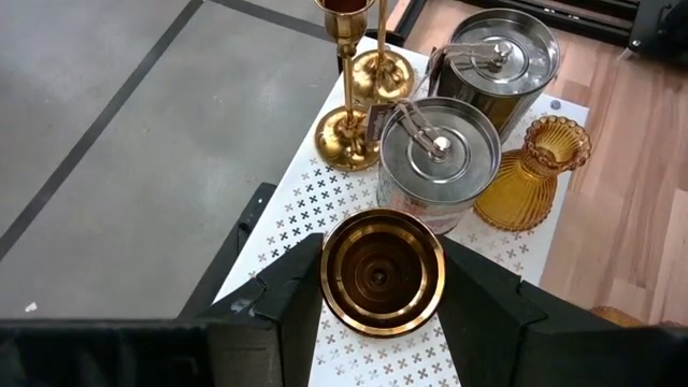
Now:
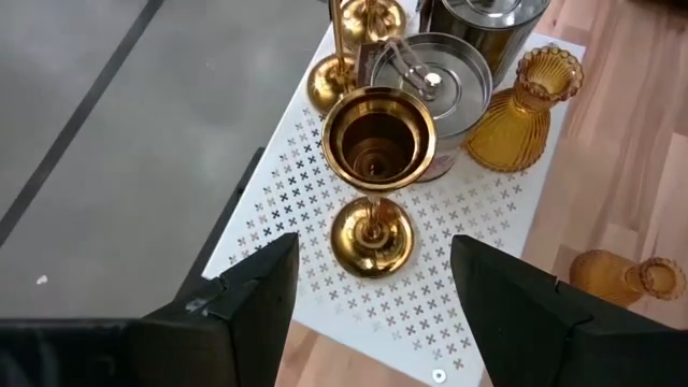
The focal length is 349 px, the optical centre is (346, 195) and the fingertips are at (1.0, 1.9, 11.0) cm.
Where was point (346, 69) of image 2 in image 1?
[355, 123]
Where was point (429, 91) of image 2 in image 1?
[438, 155]
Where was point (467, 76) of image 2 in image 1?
[475, 141]
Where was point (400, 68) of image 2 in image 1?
[410, 129]
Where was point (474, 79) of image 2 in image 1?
[483, 143]
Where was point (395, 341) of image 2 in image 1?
out of view
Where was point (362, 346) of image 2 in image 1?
out of view
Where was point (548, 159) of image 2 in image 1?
[555, 218]
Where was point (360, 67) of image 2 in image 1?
[369, 125]
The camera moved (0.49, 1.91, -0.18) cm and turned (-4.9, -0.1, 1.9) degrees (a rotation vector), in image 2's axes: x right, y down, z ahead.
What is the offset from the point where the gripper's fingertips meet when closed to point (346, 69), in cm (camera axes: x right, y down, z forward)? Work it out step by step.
Same point in image 1: (355, 123)
Lens distortion: small
With the camera's turn undone = (355, 123) rotated by (4.9, 0.1, -1.9) degrees = (353, 91)
Parallax in y = 91 − 69 = 22 px
Pixels from centre = 91 − 195 = -104 px
Depth = (focal length × move down − pixels from centre × move ahead) ÷ parallax = (349 × 1.91 − (-104) × (-0.18)) ÷ 22 = (666.59 − 18.72) ÷ 22 = 647.87 ÷ 22 = 29.4 cm
Right of the camera = (x − centre x) × depth ÷ focal length = (346 − 346) × 29.4 ÷ 349 = 0.0 cm
Down from the camera = (y − centre y) × depth ÷ focal length = (69 − 195) × 29.4 ÷ 349 = -10.6 cm
Offset = (right, down, depth) − fingertips = (0.0, -10.6, 29.4) − (1.0, 1.9, 11.0) = (-1.0, -12.5, 18.4) cm
Between the fingers? no
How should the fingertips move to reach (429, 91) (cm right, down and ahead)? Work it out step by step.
Same point in image 1: (438, 155)
Lens distortion: small
With the camera's turn undone = (438, 155) rotated by (4.9, 0.1, -1.9) degrees = (438, 121)
Parallax in y = 121 − 91 = 30 px
Pixels from centre = 121 − 195 = -74 px
Depth = (focal length × move down − pixels from centre × move ahead) ÷ parallax = (349 × 1.91 − (-74) × (-0.18)) ÷ 30 = (666.59 − 13.32) ÷ 30 = 653.27 ÷ 30 = 21.8 cm
Right of the camera = (x − centre x) × depth ÷ focal length = (429 − 346) × 21.8 ÷ 349 = 5.2 cm
Down from the camera = (y − centre y) × depth ÷ focal length = (91 − 195) × 21.8 ÷ 349 = -6.5 cm
Offset = (right, down, depth) − fingertips = (5.2, -6.5, 21.8) − (1.0, 1.9, 11.0) = (4.2, -8.4, 10.8) cm
Between the fingers? no
